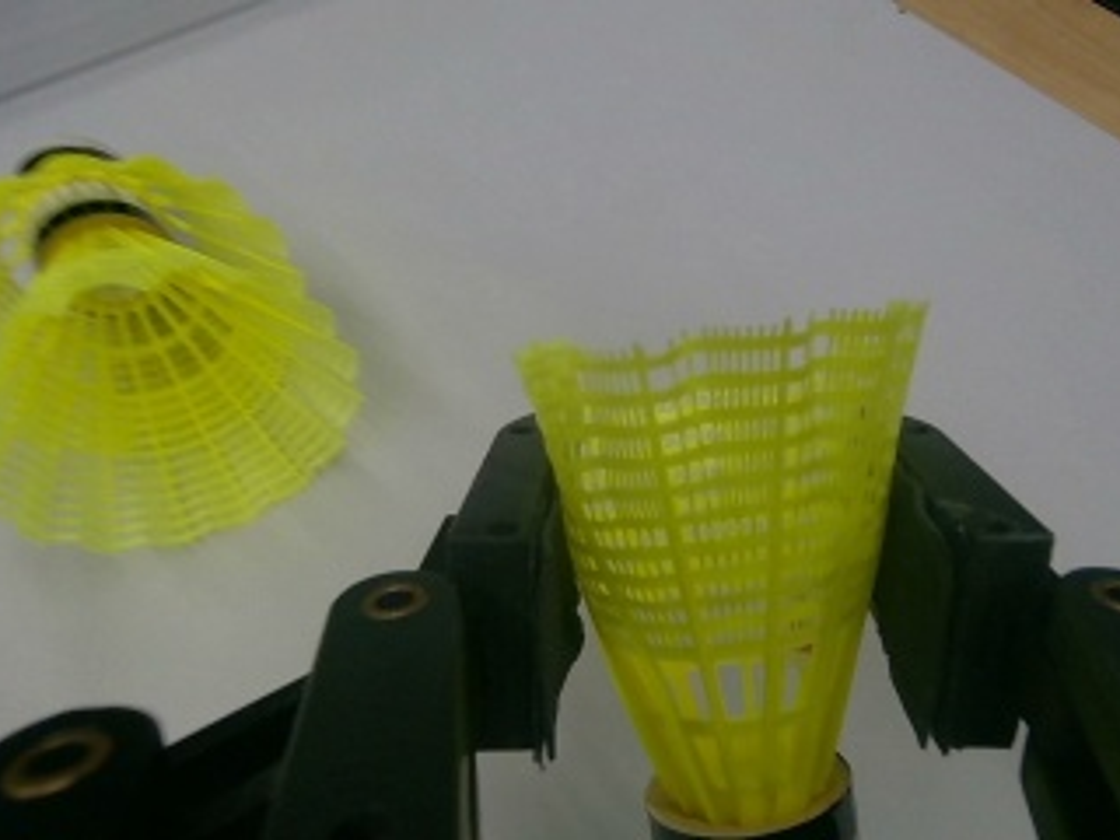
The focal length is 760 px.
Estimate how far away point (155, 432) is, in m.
0.16
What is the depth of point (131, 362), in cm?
16.6
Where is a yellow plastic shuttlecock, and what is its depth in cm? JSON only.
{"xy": [134, 355], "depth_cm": 16.7}
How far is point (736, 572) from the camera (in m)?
0.07
